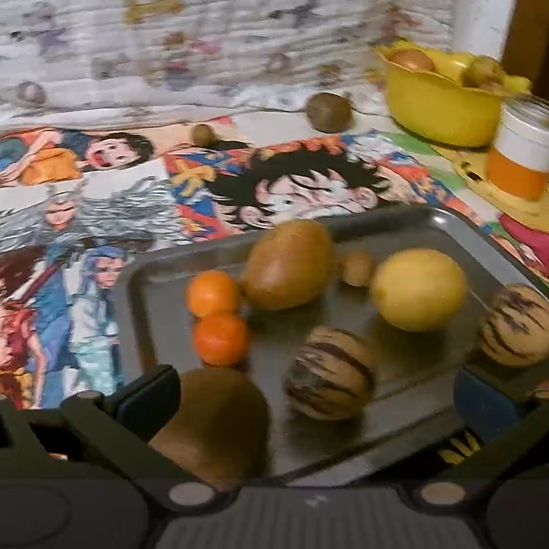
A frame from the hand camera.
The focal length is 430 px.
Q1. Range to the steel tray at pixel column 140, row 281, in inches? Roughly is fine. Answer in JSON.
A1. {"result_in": 11}

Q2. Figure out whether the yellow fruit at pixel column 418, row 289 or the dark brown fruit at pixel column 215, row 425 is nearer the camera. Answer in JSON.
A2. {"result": "dark brown fruit"}

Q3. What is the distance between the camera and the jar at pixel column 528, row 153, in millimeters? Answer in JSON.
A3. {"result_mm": 414}

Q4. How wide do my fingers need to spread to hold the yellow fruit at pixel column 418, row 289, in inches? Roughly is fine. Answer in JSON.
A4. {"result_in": 2}

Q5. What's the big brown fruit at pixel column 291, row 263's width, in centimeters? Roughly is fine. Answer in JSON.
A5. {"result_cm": 6}

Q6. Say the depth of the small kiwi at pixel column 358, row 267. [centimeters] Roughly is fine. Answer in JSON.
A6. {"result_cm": 31}

